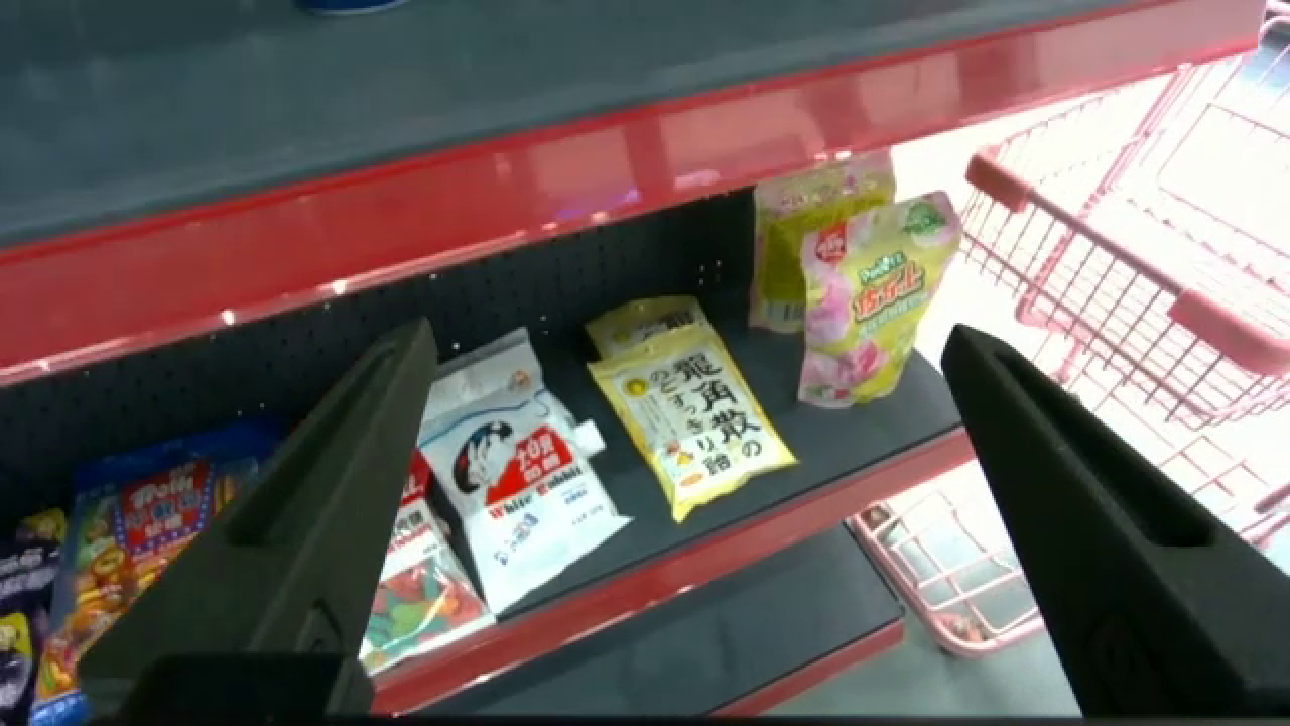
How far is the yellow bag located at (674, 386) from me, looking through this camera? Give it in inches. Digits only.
26.0
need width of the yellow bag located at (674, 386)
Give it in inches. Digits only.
5.1
